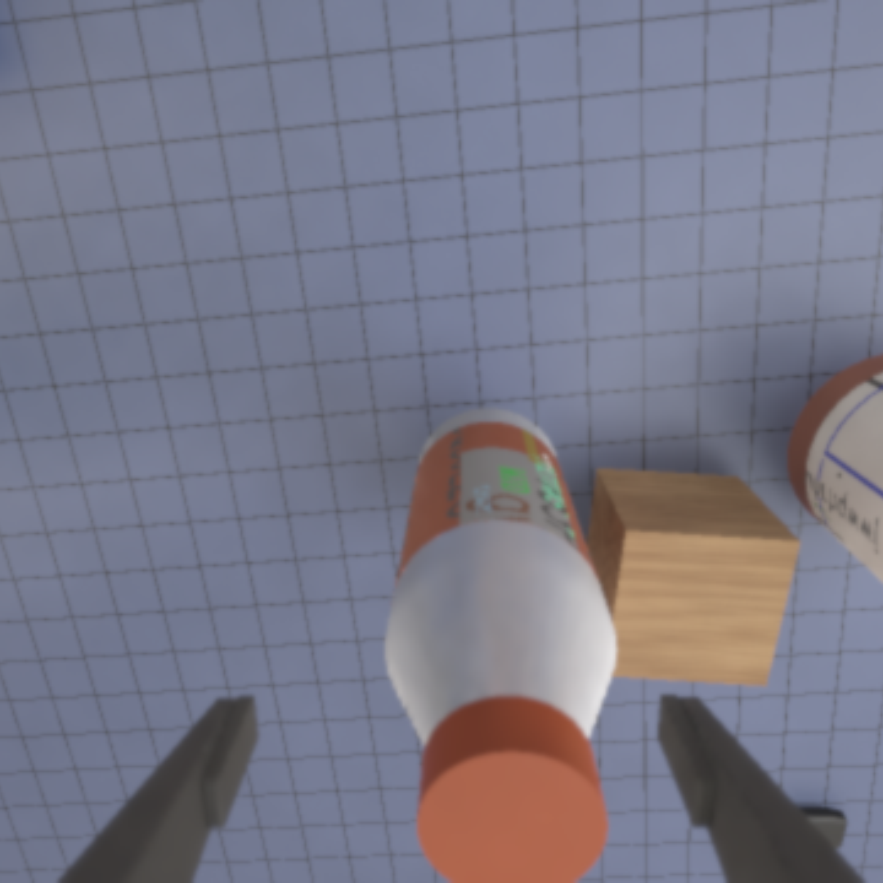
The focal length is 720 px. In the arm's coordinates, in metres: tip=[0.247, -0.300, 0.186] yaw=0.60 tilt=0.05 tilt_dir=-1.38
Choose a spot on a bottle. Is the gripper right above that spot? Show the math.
Bottle: pixel (501, 656)
Spot straight below the gripper: (463, 407)
Offset right in the image ≈ 0.008 m
Offset up in the image ≈ -0.010 m
Image right, in the arm's axes = (cos(yaw), sin(yaw)) = (cos(0.60), sin(0.60)) = (0.825, 0.565)
Image up, in the arm's axes = (-sin(yaw), cos(yaw)) = (-0.565, 0.825)
Move = offset right · image right + offset up · image up = 0.008 · (0.825, 0.565) + (-0.010) · (-0.565, 0.825) = (0.012, -0.004) m
Goal = tip + move = (0.247, -0.300) + (0.012, -0.004) = (0.259, -0.304) m
Length of the move = √(0.012² + (-0.004)²) = 0.013 m
Lined up (within 0.02 m)? 0.013 < 0.02, so yes
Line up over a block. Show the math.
Block: pixel (690, 575)
Spot straight below the gripper: (463, 407)
Offset right in the image ≈ 0.066 m
Offset up in the image ≈ -0.037 m
Image right, in the arm's axes = (cos(yaw), sin(yaw)) = (cos(0.60), sin(0.60)) = (0.825, 0.565)
Image up, in the arm's axes = (-sin(yaw), cos(yaw)) = (-0.565, 0.825)
Move = offset right · image right + offset up · image up = 0.066 · (0.825, 0.565) + (-0.037) · (-0.565, 0.825) = (0.075, 0.007) m
Goal = tip + move = (0.247, -0.300) + (0.075, 0.007) = (0.322, -0.293) m
Length of the move = √(0.075² + 0.007²) = 0.075 m
Lined up to begin with (within 0.02 m)? 0.075 ≥ 0.02, so no
